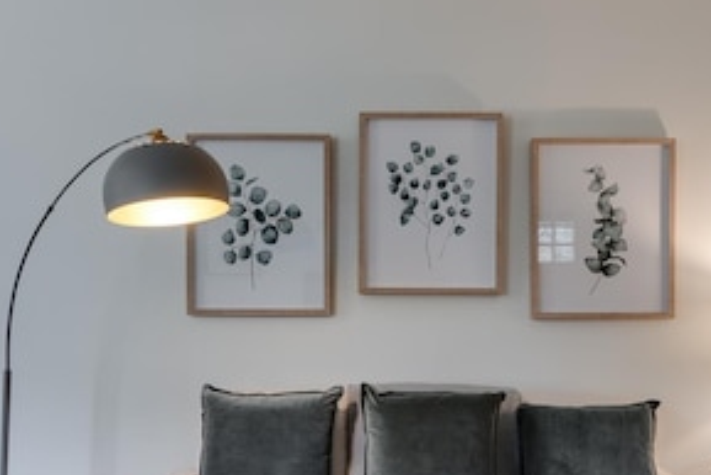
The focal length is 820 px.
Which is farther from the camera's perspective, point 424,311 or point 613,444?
point 424,311

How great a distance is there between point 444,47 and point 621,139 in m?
0.80

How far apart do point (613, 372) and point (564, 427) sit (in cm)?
57

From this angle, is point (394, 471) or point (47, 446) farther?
point (47, 446)

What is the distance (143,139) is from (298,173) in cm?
64

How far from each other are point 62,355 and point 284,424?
1091 mm

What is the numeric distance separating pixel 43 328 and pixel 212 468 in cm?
106

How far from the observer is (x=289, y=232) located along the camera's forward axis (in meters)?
3.35

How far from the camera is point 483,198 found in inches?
130

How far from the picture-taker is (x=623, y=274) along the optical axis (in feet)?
10.7

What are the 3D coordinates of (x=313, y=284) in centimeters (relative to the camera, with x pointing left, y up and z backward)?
(16, -19, -334)

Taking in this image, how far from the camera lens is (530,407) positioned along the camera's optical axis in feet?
9.51

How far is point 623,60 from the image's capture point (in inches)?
131

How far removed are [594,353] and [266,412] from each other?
4.41 feet

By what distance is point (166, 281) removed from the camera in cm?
339

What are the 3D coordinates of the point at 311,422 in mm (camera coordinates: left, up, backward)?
(151, -651, -2883)

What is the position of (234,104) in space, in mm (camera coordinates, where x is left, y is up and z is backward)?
(484, 536, -3415)

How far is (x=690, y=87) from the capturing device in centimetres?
330

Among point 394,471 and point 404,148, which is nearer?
point 394,471

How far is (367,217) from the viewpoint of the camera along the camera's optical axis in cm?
334

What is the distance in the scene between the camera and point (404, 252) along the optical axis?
10.9 ft
